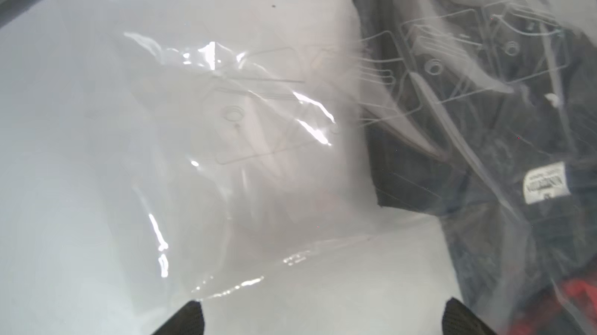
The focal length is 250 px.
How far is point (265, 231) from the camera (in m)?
0.135
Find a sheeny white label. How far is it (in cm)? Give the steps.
Pixel: (544, 179)
Opposite edges: (541, 166), (548, 198)
Size in the image = √((548 - 541)² + (198 - 166)²) = 33 px
Actual size ≈ 2.0 cm
Depth = focal length · actual size / size in the image = 250 · 2.0 / 33 = 15.2 cm
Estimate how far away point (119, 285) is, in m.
0.116
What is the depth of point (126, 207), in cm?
12.1
